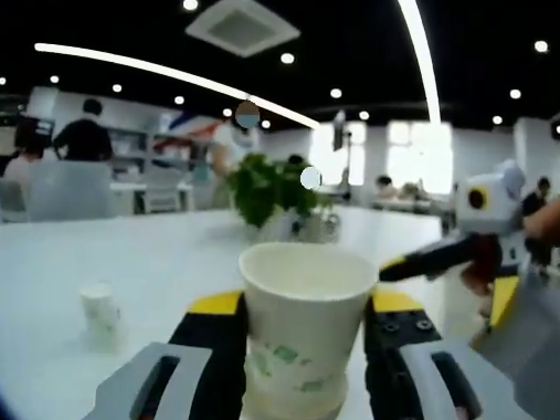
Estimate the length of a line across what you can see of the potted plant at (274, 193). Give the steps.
Physical span ~ 23.6 cm
Endpoints: (242, 217), (300, 176)
Span in the image = sqrt((300 - 242)**2 + (217 - 176)**2) = 71 px
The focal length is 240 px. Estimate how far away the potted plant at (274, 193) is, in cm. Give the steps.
Distance from the camera = focal length * physical span / span in the image = 240 * 23.6 / 71 = 79.8 cm
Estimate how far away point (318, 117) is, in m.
5.993
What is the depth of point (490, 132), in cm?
376.6
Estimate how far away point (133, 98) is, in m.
3.950
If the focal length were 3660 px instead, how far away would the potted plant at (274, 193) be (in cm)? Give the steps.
Distance from the camera = focal length * physical span / span in the image = 3660 * 23.6 / 71 = 1216.6 cm
